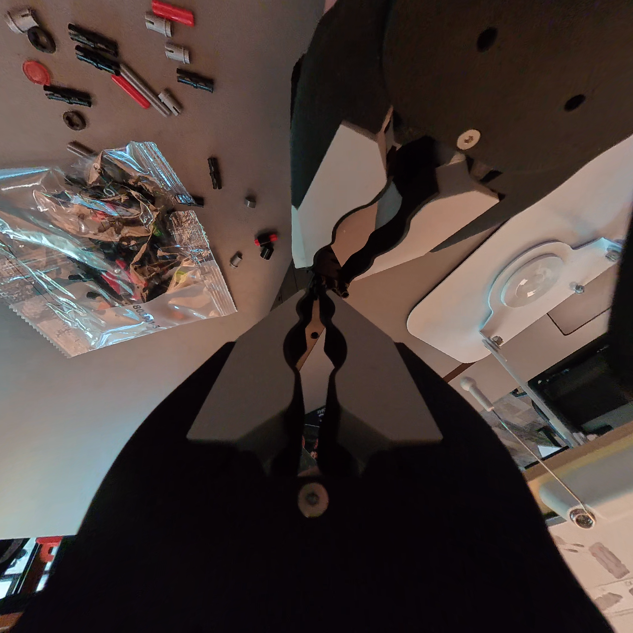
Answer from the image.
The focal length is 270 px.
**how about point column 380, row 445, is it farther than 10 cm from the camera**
No

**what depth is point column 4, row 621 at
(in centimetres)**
89.2

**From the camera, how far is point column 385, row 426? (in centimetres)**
6.7

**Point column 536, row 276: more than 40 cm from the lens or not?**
No

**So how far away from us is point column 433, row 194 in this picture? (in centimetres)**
9.9

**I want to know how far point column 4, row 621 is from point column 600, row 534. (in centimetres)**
168.0

